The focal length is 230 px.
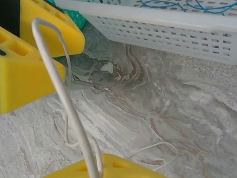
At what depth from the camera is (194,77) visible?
282mm

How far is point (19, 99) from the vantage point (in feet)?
0.38

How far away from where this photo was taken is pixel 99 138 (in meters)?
0.28

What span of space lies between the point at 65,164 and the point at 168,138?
127mm

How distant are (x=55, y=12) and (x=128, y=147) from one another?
165 millimetres

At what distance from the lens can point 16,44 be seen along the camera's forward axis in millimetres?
116

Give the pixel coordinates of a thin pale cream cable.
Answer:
[79,128]

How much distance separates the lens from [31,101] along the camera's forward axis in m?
0.12

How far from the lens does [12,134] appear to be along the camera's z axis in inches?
12.64

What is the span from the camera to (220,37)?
0.21 m

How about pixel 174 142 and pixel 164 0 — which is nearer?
pixel 174 142

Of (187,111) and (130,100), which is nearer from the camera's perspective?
(187,111)

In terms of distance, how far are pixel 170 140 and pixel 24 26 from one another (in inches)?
7.31

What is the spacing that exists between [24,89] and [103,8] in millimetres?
147

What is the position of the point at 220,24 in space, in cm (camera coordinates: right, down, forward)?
(7.8, -5.0, 17.9)

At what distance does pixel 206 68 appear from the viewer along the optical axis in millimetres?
283

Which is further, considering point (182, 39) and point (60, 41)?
point (182, 39)

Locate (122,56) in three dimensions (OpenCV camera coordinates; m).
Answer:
(0.005, -0.049, 0.335)
